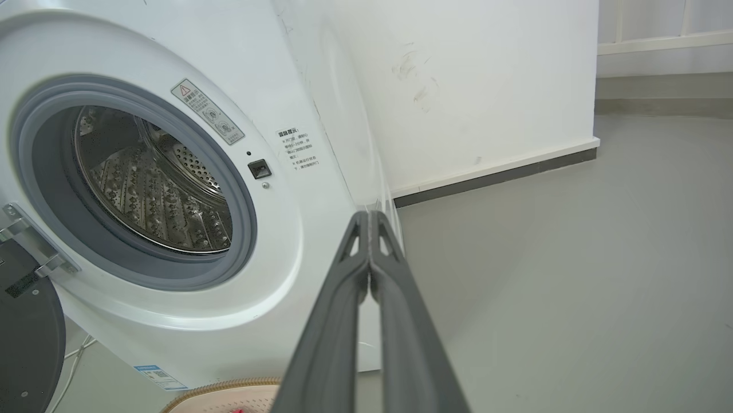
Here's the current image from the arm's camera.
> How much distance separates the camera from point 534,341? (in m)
0.534 m
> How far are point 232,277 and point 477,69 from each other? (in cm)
81.6 cm
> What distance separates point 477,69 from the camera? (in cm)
80.6 cm
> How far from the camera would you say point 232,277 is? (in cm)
46.0 cm
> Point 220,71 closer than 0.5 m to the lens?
yes
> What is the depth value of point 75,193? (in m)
0.453 m
